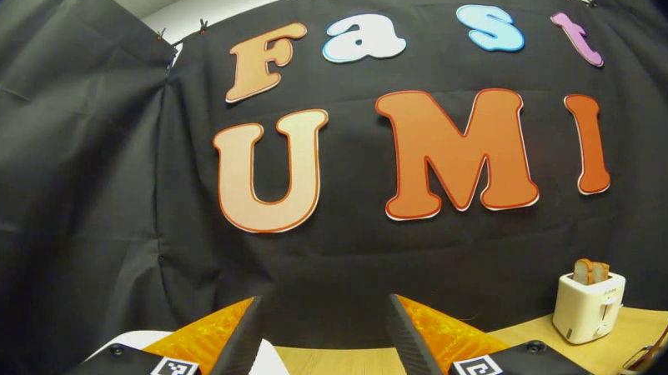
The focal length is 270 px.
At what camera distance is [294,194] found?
414 millimetres

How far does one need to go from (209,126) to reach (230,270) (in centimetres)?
35.2

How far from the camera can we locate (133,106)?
568mm

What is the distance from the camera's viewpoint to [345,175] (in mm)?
394

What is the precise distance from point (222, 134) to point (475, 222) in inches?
19.14

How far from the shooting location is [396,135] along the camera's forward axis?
376 mm

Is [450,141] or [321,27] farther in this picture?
[321,27]

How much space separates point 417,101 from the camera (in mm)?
381

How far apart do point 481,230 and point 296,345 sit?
1.174 ft

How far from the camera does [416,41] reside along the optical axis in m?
0.410

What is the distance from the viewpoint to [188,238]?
1.671 ft

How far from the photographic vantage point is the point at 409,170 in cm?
36.3

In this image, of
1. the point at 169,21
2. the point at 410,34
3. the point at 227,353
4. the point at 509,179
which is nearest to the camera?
the point at 227,353

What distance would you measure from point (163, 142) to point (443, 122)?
2.058 feet

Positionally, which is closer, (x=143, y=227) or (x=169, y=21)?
(x=143, y=227)

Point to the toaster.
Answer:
(587,305)

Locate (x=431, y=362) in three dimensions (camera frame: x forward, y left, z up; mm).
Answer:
(77, -38, -76)

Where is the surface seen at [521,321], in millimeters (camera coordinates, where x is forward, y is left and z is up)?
(295, -301, -241)
